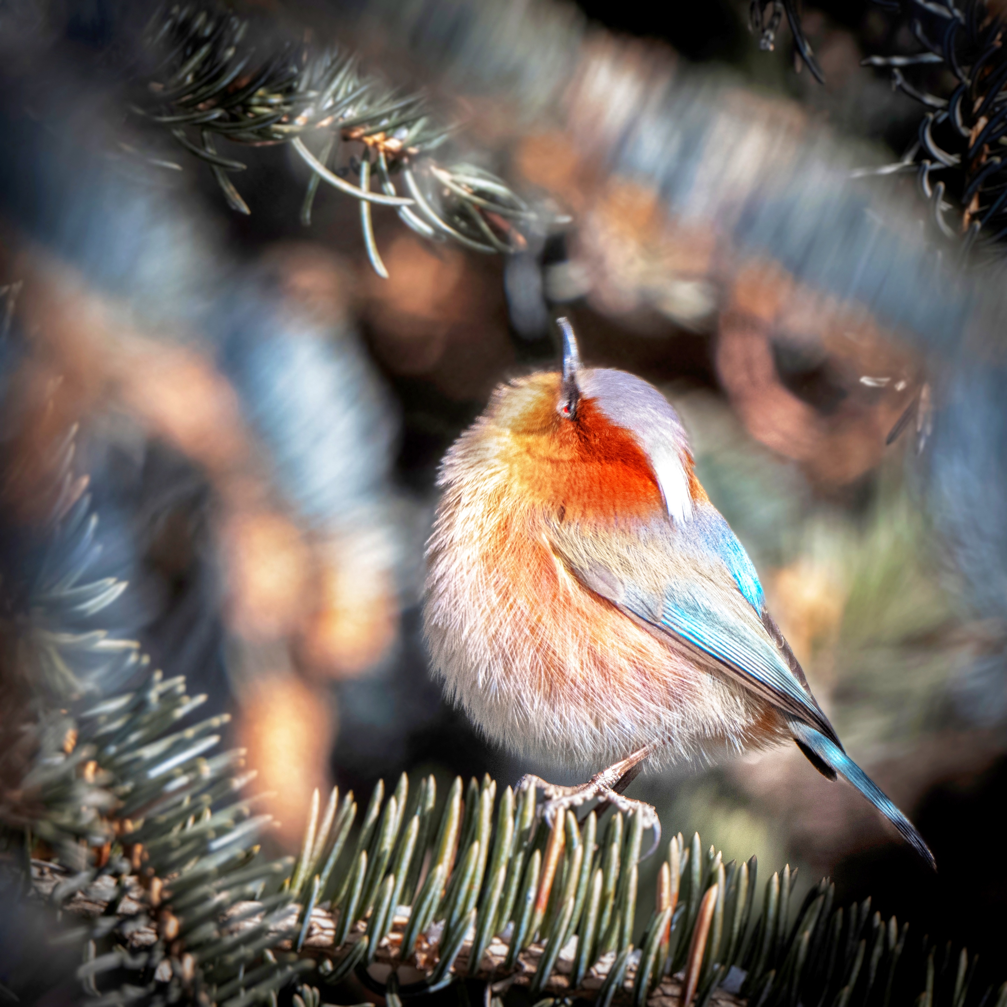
What's the actual width across the bird at (608, 596)?
A. 5.2 cm
B. 13.7 cm
C. 8.5 cm
D. 22.1 cm

A

Camera-to-bird at (608, 596) range?
A. 15.5 cm
B. 33.8 cm

A

